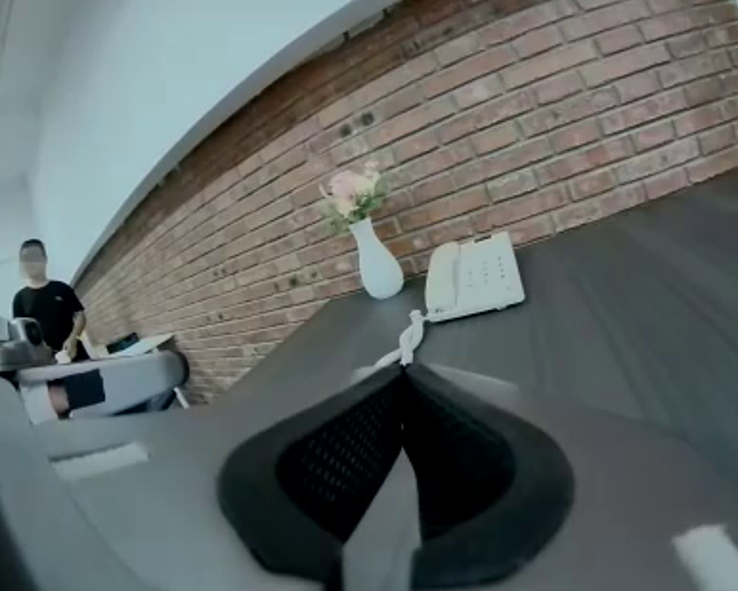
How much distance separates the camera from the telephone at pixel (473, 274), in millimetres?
In this image, the depth of the telephone at pixel (473, 274) is roughly 524mm.

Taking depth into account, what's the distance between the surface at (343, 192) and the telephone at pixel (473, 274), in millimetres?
The distance separating the surface at (343, 192) and the telephone at pixel (473, 274) is roughly 349mm.

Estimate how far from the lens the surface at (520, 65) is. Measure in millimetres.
The camera depth at the surface at (520, 65) is 471mm.

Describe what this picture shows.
A black gripper points toward a dark tabletop with a white corded telephone and a white vase of flowers by a brick wall, while a person in a black shirt stands in the background at left.

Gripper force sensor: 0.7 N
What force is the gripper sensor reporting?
The gripper force sensor reads 0.7 N.

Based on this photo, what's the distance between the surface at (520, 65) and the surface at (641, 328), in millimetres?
A string stretched from the surface at (520, 65) to the surface at (641, 328) would measure 613mm.

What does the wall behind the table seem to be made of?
Reddish-brown bricks

